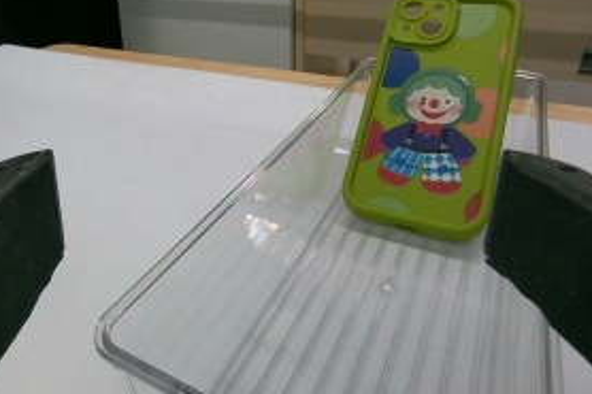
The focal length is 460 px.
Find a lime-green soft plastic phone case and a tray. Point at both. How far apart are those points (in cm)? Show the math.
Lime-green soft plastic phone case: pixel (422, 173), depth ≈ 25.0 cm
Tray: pixel (299, 301), depth ≈ 21.3 cm
Difference in the image plane ≈ 9.1 cm
Depth difference = 25.0 - 21.3 = 3.7 cm
Distance = sqrt(difference in the image plane^2 + depth difference^2) = sqrt(9.1^2 + 3.7^2) = 9.8 cm
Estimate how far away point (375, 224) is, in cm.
26.0
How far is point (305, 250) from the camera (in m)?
0.244
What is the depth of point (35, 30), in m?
1.644
